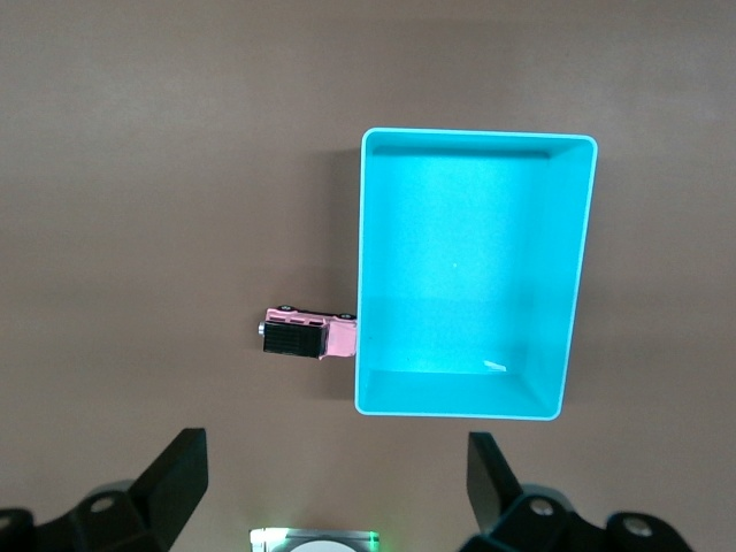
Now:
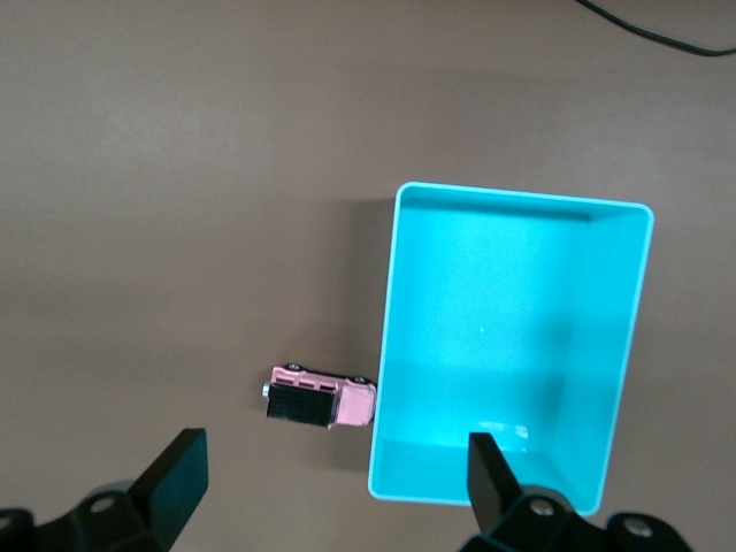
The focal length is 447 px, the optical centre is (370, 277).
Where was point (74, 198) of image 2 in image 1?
[75, 165]
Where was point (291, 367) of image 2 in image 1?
[283, 308]
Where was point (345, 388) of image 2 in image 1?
[332, 323]
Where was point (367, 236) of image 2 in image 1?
[343, 183]
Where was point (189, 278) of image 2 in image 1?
[185, 232]
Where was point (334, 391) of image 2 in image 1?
[322, 326]
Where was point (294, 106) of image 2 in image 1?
[268, 65]
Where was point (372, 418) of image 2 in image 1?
[356, 348]
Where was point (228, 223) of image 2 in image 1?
[216, 179]
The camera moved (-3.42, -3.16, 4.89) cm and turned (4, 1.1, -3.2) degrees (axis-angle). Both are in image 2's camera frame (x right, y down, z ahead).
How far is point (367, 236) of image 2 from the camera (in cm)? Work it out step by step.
In image 1: (343, 183)
Lens distortion: small
With the camera's turn undone = (343, 183) rotated by (-4, -1.1, 3.2) degrees = (339, 213)
Parallax in x = 339 - 367 = -28 px
Pixels from centre = 339 - 370 = -31 px
Depth = (focal length · move right - pixels from centre · move ahead) / parallax = (447 · (-3.42) - (-31) · 4.89) / (-28) = (-1528.74 - (-151.59)) / (-28) = -1377.15 / (-28) = 49.2 cm
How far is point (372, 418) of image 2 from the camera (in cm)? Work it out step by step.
In image 1: (356, 348)
Lens distortion: small
With the camera's turn undone = (356, 348) rotated by (-4, -1.1, 3.2) degrees = (342, 379)
Parallax in y = 379 - 418 = -39 px
Pixels from centre = 379 - 277 = 102 px
Depth = (focal length · move down - pixels from centre · move ahead) / parallax = (447 · (-3.16) - 102 · 4.89) / (-39) = (-1412.52 - 498.78) / (-39) = -1911.3 / (-39) = 49.0 cm
